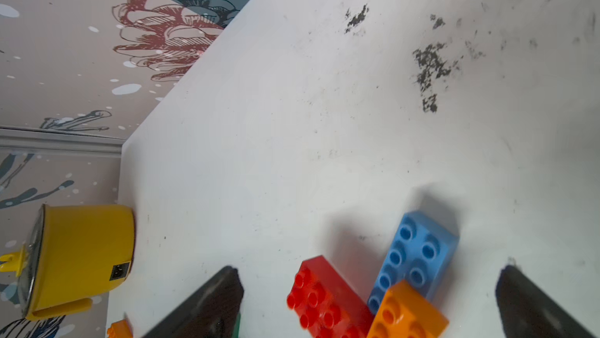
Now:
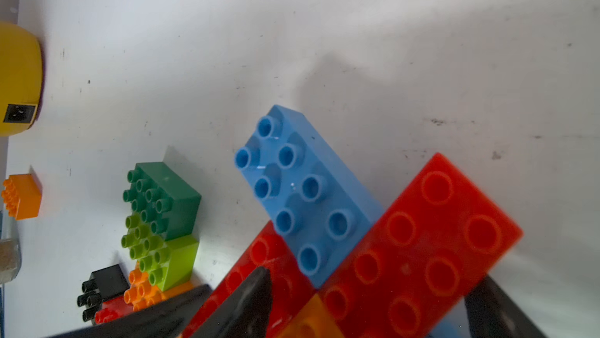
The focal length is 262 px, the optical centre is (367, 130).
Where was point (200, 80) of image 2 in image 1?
[234, 227]
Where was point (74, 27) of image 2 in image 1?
[155, 199]
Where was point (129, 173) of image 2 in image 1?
hidden
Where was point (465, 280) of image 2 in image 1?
moved
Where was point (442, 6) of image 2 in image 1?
[353, 165]
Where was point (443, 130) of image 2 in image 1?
[367, 242]
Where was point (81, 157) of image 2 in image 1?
[160, 298]
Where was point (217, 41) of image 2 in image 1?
[241, 200]
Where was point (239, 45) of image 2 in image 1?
[254, 200]
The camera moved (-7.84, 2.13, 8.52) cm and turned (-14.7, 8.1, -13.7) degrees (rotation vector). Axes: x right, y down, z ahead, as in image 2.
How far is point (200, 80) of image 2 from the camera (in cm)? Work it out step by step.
Same point in image 1: (234, 227)
Lens distortion: small, but non-square pixels can throw off triangulation
Depth by eye ≈ 21.1 cm
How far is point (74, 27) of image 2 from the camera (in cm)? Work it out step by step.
Same point in image 1: (155, 199)
Lens distortion: small, but non-square pixels can throw off triangulation
Depth by eye ≈ 33.8 cm
